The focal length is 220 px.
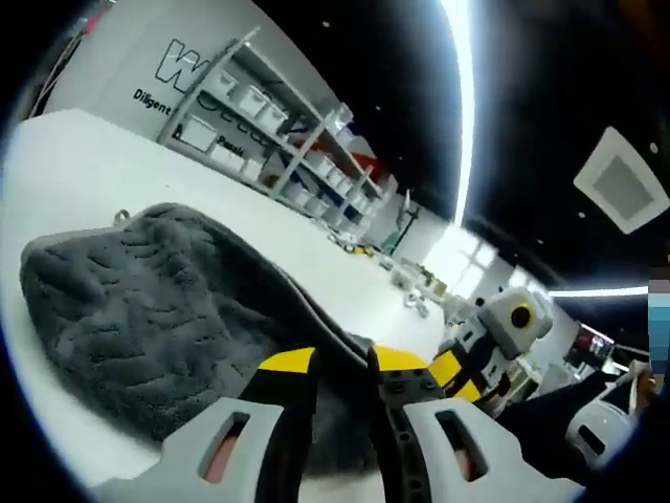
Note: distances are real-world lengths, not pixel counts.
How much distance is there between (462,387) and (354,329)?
0.21 metres

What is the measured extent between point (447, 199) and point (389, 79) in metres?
3.29

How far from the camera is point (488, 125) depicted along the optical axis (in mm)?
2077

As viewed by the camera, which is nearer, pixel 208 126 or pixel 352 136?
pixel 208 126

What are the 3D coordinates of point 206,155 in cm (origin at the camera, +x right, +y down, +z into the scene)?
(-149.0, -107.1, 201.3)

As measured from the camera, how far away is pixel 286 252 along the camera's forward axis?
497 mm

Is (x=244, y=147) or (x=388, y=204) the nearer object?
(x=244, y=147)

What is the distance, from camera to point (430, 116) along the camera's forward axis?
2.64 metres

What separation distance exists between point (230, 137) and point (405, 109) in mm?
2568

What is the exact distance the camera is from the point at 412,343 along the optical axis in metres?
0.44

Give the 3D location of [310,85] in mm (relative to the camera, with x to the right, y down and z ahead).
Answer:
(-433, -2510, 2671)

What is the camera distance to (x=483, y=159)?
2.80 meters

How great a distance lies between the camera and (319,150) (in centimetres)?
364.7

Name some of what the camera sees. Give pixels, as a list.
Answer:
- white table [63,178]
- dark grey towel [135,314]

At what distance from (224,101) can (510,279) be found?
6616mm

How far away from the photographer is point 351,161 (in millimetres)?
3532

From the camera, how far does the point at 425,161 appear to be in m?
3.90

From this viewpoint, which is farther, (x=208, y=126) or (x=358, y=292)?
(x=208, y=126)
